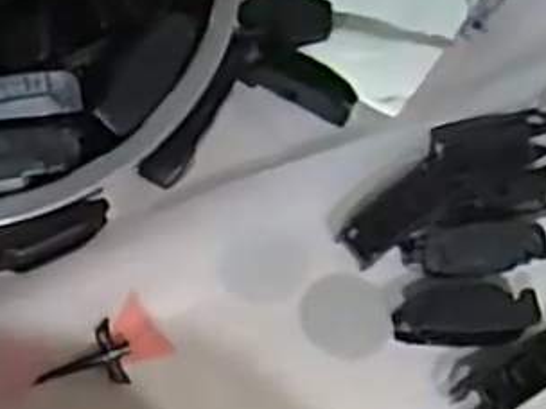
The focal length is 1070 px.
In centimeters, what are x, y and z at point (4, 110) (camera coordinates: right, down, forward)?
(-8.0, -2.8, 31.9)

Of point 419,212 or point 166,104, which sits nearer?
point 166,104

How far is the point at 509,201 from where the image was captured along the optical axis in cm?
39.3

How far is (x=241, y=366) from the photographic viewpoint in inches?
14.19

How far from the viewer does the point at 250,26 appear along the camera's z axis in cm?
40.6

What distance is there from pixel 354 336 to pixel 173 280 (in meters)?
0.066

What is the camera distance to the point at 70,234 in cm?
35.5

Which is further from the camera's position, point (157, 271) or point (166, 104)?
point (157, 271)

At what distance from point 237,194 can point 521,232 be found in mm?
101

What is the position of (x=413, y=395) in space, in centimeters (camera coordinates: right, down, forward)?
(4.8, 6.5, 36.7)

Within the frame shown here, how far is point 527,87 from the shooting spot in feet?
1.395

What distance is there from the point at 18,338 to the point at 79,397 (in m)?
0.028

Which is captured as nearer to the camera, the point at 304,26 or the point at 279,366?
the point at 279,366

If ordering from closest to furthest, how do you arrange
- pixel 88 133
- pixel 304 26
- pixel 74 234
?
pixel 88 133
pixel 74 234
pixel 304 26

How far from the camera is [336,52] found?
1.355 feet

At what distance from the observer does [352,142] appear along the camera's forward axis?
39.7 cm

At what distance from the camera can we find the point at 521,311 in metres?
0.378

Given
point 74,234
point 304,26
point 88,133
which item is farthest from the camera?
point 304,26

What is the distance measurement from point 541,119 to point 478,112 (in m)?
0.024

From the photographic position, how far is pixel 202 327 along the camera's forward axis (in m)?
0.362

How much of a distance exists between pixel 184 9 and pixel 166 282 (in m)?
0.091

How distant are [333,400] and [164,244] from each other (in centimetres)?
7.8

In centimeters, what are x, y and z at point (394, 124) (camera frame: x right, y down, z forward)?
(4.4, -2.9, 40.4)
